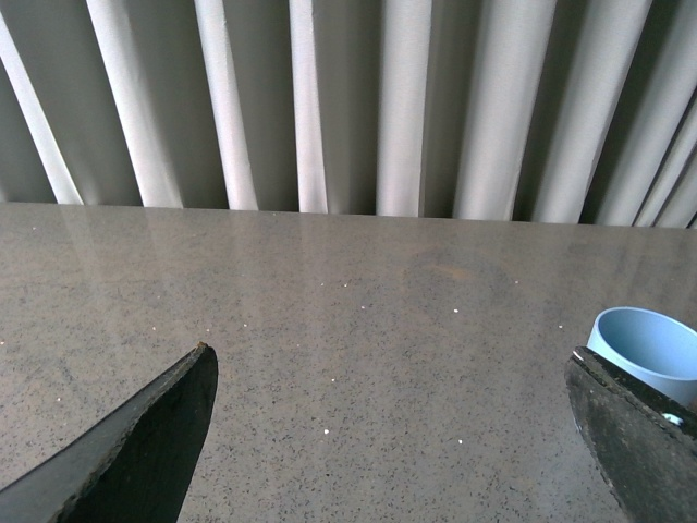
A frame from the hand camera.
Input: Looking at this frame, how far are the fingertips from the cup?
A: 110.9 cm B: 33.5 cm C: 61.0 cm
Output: B: 33.5 cm
